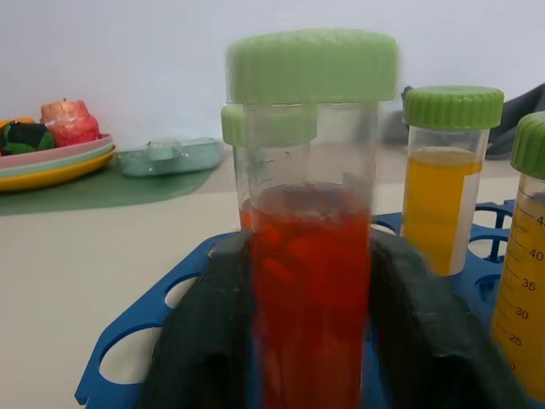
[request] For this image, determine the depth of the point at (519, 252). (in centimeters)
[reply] Around 10.7 cm
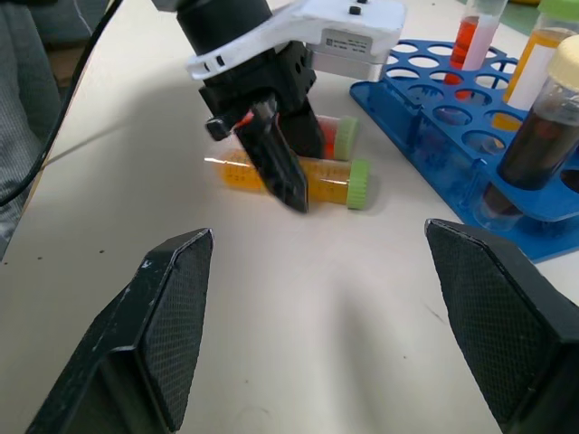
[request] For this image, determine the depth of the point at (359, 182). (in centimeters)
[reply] Around 23.3 cm
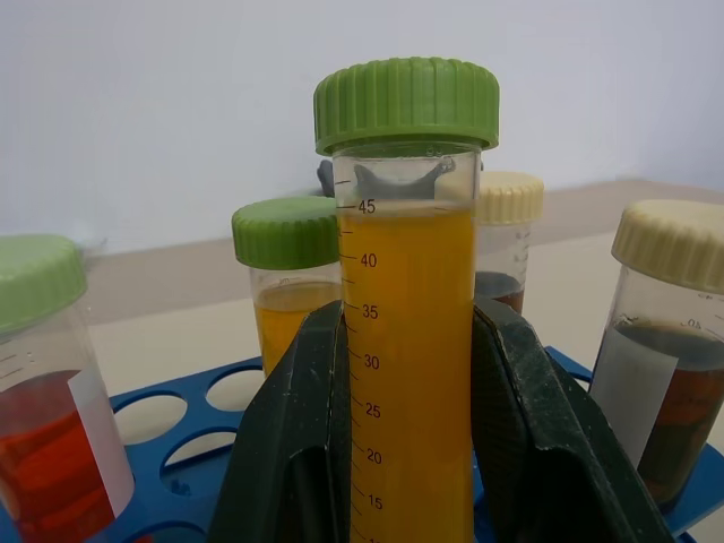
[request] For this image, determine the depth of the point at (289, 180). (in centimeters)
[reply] Around 53.0 cm
